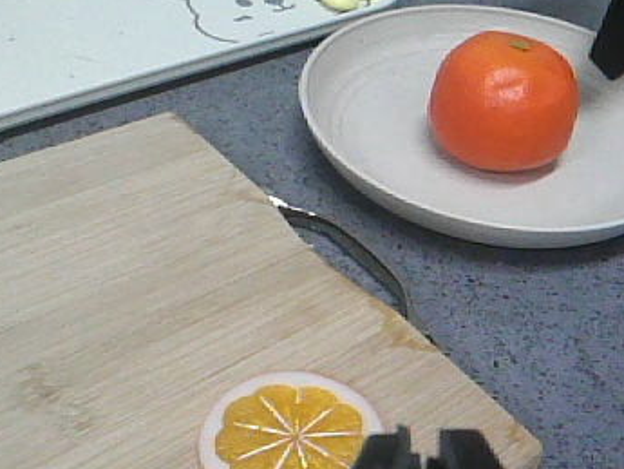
Prompt: Pushing the orange @ <503, 96> rightward: does that bring it nearer the image centre?
Response: No

Prompt: Suppose someone pokes the orange @ <503, 96> so it slides left in the picture; does it go toward the centre or away from the centre of the frame?
Response: Toward the centre

